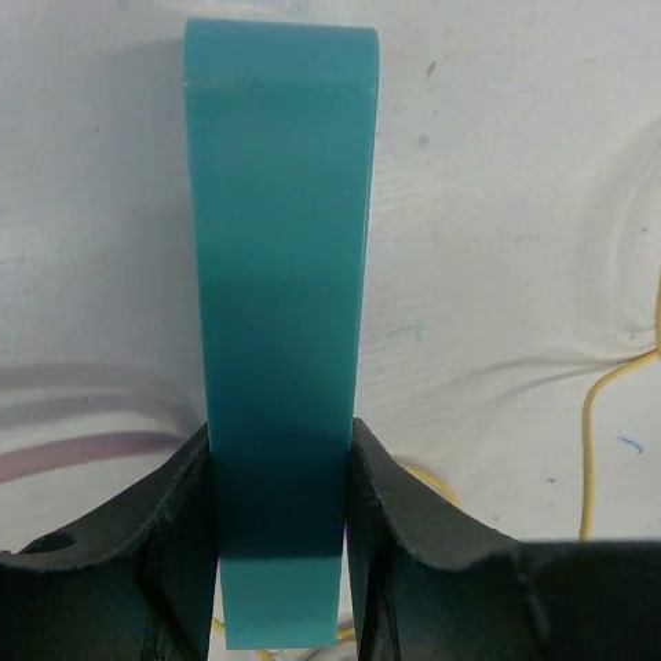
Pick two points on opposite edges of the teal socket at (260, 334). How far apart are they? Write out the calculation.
Real size ≈ 3.0 cm
Opposite edges: (203, 334), (358, 334)
Apparent size = 358 - 203 = 155 px
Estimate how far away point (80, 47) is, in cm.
11.9
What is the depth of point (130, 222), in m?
0.140
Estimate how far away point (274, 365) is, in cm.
10.7
